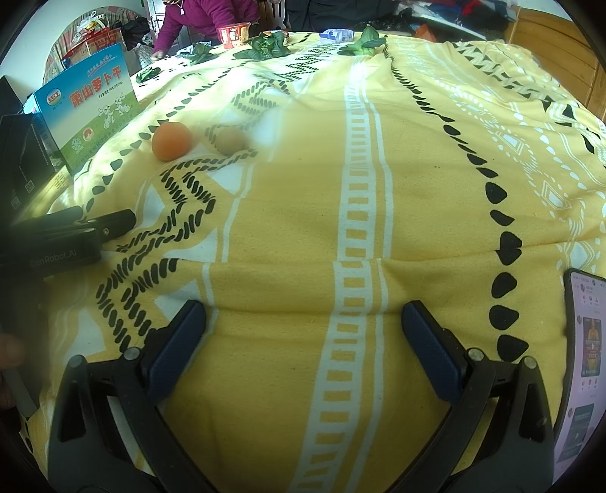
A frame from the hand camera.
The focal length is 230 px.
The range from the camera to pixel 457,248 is 9.7 centimeters.
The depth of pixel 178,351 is 7.4 centimeters.
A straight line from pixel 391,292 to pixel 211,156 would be 17.0 centimeters long.
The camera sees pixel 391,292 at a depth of 9.4 centimeters.
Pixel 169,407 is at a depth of 6.7 centimeters.
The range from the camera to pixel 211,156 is 17.8 centimeters.
